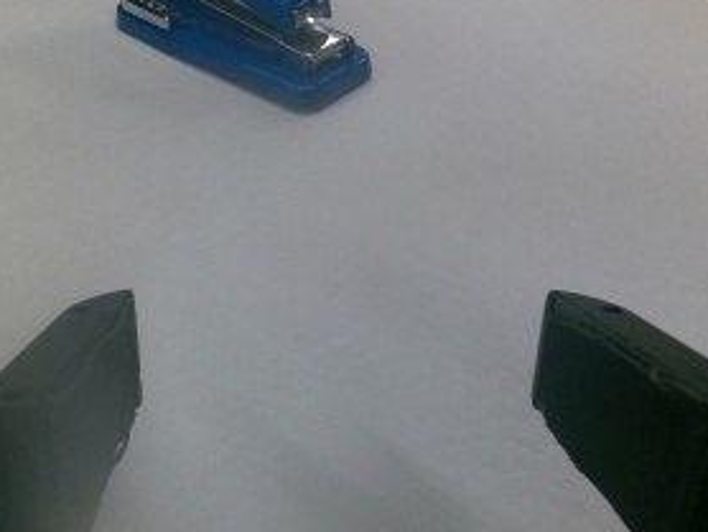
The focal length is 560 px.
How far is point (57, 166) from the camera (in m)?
0.208
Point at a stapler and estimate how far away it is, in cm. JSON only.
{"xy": [243, 39], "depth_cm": 24.3}
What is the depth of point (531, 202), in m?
0.192
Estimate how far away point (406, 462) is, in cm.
13.4
